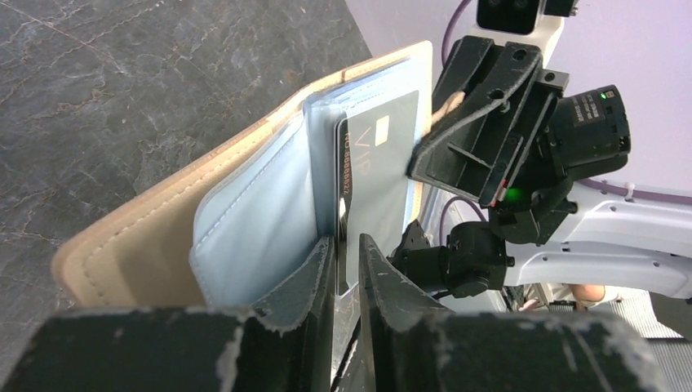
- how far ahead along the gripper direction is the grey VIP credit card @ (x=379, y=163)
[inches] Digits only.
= 1.0
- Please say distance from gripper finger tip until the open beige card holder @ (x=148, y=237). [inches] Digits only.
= 3.1
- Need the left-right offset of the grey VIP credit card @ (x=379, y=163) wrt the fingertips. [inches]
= right 0.6
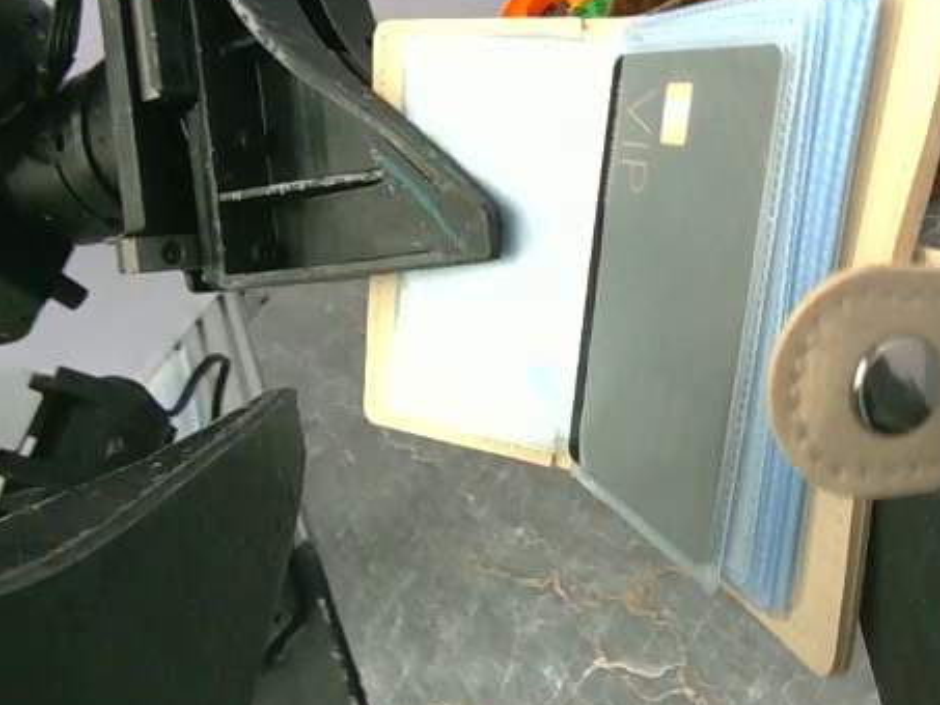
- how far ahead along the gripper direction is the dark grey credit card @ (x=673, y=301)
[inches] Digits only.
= 0.8
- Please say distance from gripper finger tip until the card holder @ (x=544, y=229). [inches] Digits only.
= 2.4
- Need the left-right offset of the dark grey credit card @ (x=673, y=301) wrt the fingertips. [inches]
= right 0.8
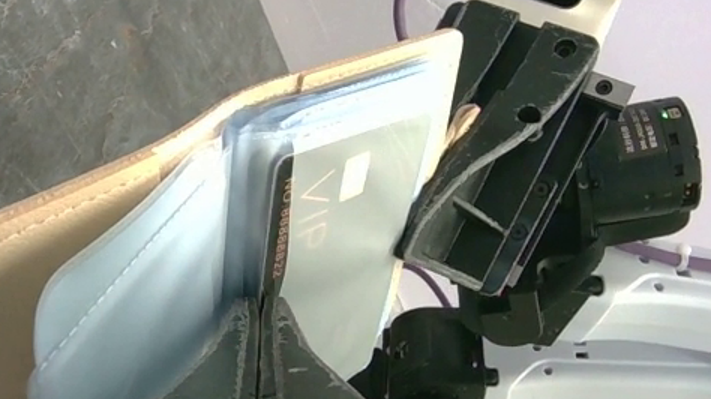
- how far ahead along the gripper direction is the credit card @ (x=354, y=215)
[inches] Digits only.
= 0.9
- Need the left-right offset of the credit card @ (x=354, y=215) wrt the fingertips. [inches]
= right 0.9
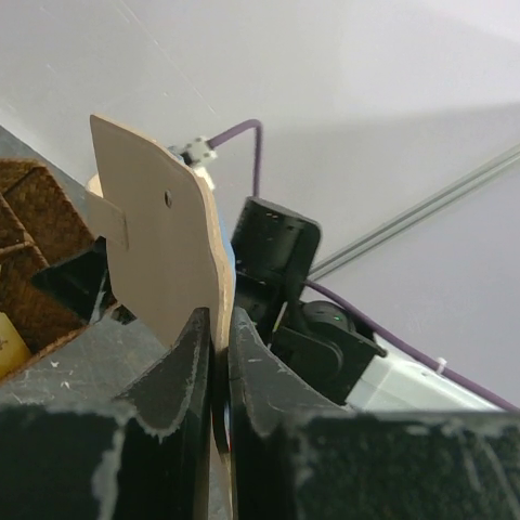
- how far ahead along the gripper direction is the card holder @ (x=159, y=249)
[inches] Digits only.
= 1.6
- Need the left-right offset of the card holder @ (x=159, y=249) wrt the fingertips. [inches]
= left 0.9
